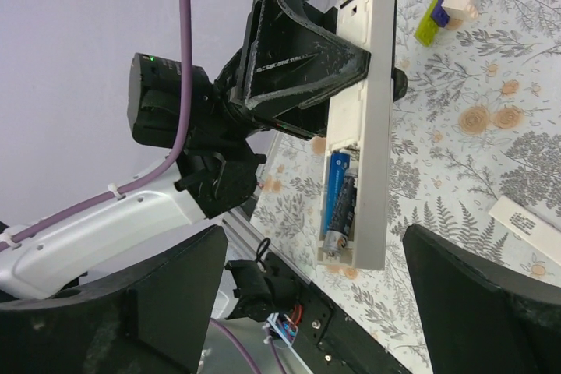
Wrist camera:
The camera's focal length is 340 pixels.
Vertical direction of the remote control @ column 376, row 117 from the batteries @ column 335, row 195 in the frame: up
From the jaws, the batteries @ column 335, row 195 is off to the right as seen in the photo.
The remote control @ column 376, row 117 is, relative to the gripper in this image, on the right.
